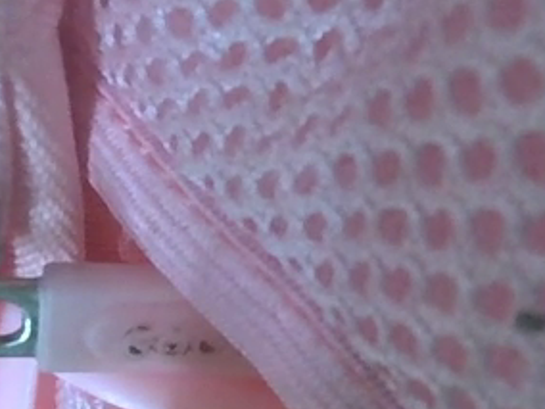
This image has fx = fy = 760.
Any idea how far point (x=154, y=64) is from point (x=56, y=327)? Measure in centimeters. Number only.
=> 2.7
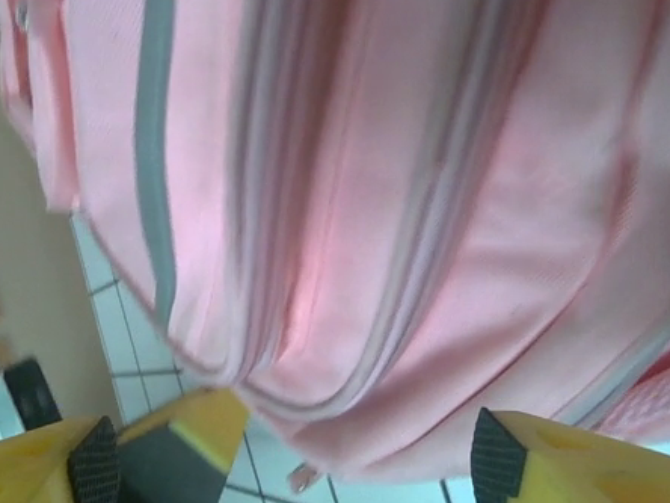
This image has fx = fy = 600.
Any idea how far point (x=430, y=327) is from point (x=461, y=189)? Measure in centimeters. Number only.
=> 4.2
